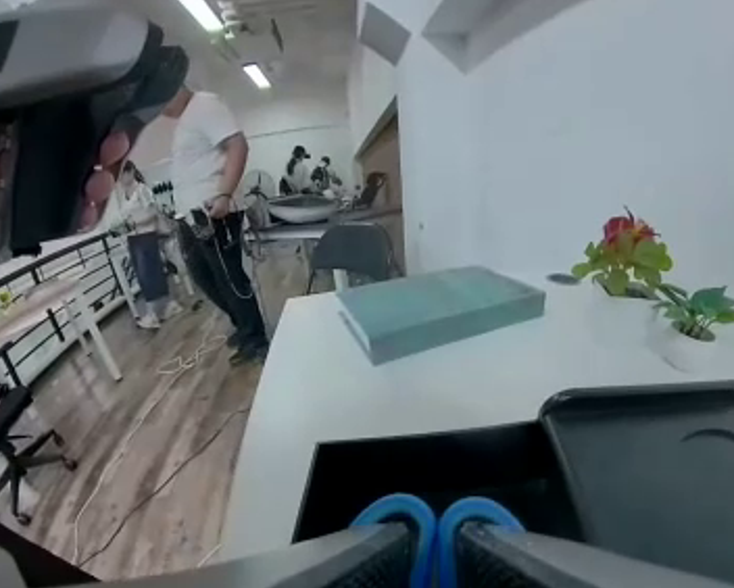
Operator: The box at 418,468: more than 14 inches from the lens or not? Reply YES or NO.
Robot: NO
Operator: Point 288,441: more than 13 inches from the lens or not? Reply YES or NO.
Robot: NO
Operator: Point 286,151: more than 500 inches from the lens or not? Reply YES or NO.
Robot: NO
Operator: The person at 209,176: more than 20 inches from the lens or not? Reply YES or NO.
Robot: YES
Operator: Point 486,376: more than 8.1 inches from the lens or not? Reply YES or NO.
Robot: YES
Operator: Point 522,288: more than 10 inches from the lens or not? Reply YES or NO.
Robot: YES
